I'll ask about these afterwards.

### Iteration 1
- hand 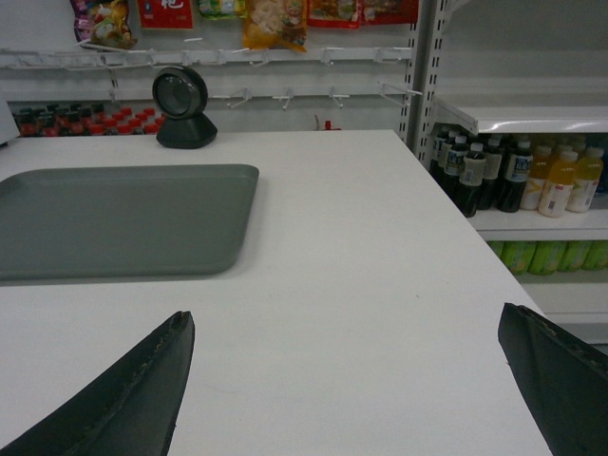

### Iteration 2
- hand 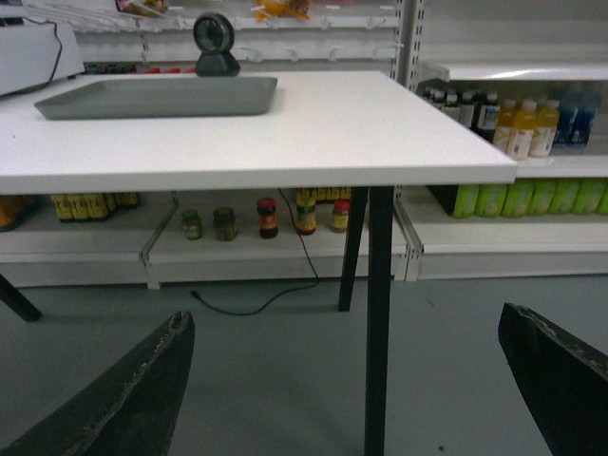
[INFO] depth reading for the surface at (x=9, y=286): 114 cm
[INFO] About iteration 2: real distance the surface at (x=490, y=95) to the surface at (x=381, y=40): 43 cm
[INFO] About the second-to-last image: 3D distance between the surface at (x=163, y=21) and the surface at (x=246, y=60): 24 cm
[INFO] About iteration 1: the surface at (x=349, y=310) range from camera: 31 cm
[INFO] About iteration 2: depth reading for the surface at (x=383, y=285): 67 cm
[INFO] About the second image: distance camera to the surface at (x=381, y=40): 135 cm
